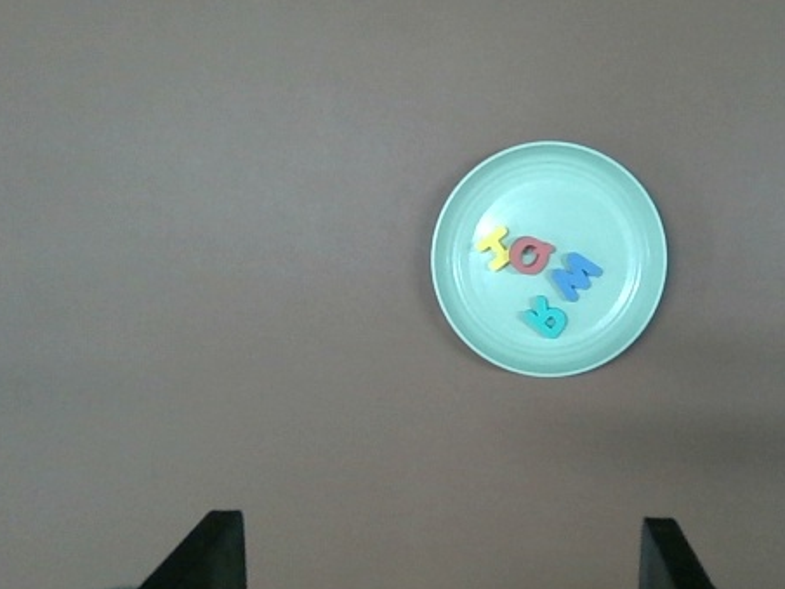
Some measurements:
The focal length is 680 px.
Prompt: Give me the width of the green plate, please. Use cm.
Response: 19.9 cm

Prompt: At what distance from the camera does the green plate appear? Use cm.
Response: 58.7 cm

